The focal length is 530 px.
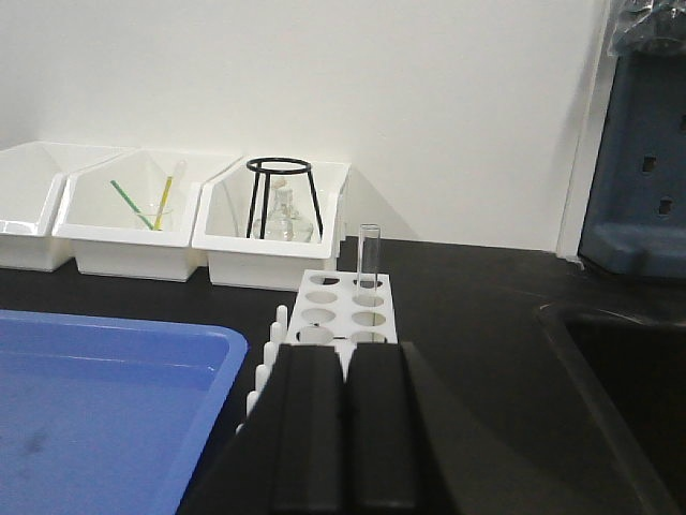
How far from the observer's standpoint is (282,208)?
66.1 cm

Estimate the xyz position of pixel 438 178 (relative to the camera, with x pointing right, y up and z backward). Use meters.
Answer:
(0.138, 0.092, -0.767)

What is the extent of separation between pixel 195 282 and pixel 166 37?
354 millimetres

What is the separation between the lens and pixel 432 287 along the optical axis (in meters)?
0.645

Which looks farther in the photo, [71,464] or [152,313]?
[152,313]

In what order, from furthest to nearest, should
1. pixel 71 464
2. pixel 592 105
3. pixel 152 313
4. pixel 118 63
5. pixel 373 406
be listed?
pixel 118 63
pixel 592 105
pixel 152 313
pixel 71 464
pixel 373 406

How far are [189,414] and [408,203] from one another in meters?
0.475

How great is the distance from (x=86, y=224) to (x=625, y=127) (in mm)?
682

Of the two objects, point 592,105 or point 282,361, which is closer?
point 282,361

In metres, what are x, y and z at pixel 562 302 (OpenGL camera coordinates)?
(0.254, -0.069, -0.623)

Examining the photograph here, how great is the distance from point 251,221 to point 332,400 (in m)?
0.633

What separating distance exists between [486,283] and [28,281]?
53.4 centimetres

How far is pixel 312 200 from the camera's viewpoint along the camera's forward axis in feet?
2.279

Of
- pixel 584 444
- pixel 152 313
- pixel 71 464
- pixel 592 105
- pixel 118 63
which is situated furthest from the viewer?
pixel 118 63

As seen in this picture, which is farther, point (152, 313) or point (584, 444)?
point (152, 313)

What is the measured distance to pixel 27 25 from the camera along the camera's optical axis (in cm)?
74.4

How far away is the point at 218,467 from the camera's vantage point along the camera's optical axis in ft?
0.248

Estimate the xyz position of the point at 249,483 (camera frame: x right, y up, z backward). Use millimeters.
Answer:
(-12, -32, -71)

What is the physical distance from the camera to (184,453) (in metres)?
0.322

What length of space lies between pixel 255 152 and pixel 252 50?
0.139m

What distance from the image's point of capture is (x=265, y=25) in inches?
28.24

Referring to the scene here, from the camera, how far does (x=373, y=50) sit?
717 millimetres

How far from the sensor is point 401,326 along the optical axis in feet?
1.804
